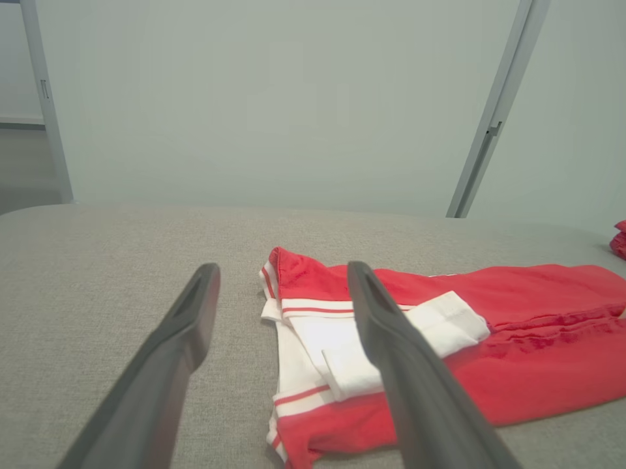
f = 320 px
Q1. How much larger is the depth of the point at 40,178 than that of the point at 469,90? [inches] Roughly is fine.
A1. 29 inches, approximately.

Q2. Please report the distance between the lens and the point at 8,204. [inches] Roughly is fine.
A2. Depth: 48 inches.

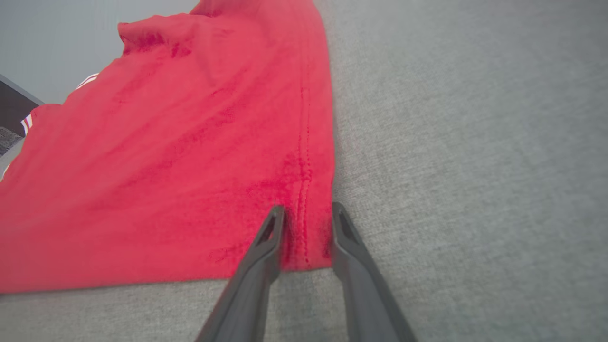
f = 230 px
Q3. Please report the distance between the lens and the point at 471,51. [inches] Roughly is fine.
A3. Depth: 4 inches.

